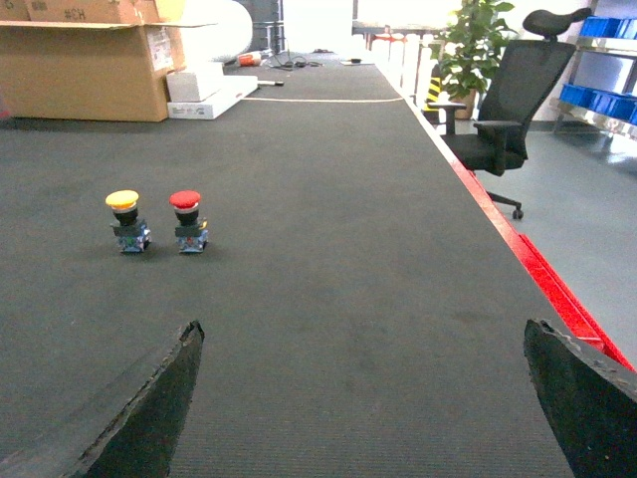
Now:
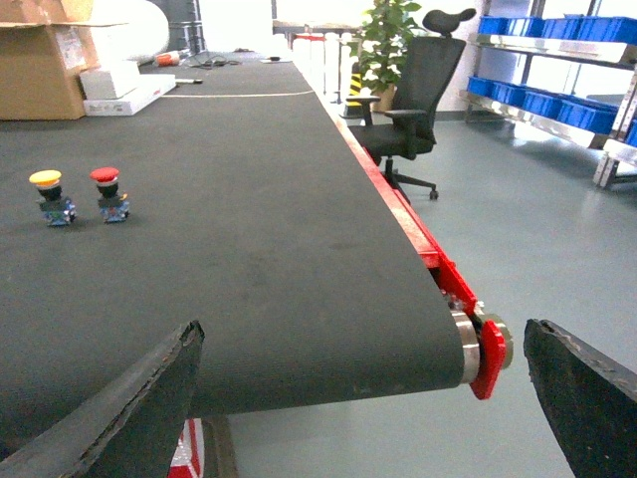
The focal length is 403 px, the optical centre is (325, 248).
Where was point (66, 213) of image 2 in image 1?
[140, 239]
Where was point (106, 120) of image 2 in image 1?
[188, 124]
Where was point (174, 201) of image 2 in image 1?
[257, 230]
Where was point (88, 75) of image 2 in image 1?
[174, 76]
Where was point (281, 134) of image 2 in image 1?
[371, 150]
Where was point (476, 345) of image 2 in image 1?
out of view
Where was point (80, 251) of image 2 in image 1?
[151, 291]
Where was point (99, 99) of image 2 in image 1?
[182, 101]
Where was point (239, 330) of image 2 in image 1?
[345, 444]
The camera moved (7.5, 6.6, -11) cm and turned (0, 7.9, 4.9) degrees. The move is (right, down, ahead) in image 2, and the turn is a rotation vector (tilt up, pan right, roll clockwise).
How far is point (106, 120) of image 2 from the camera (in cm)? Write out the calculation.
Same point in image 1: (188, 124)
Lens distortion: small
Without the rotation = (188, 124) rotated by (0, -7.9, -4.9) degrees = (112, 132)
Parallax in y = 132 − 120 = 12 px
Pixels from centre = 132 − 248 = -116 px
Depth = (focal length × move down − pixels from centre × move ahead) ÷ parallax = (403 × 6.6 − (-116) × (-11)) ÷ 12 = (2659.8 − 1276) ÷ 12 = 1383.8 ÷ 12 = 115.3 cm
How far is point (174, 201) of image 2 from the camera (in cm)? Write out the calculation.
Same point in image 1: (257, 230)
Lens distortion: small
Without the rotation = (257, 230) rotated by (0, -7.9, -4.9) degrees = (197, 238)
Parallax in y = 238 − 201 = 37 px
Pixels from centre = 238 − 248 = -10 px
Depth = (focal length × move down − pixels from centre × move ahead) ÷ parallax = (403 × 6.6 − (-10) × (-11)) ÷ 37 = (2659.8 − 110) ÷ 37 = 2549.8 ÷ 37 = 68.9 cm
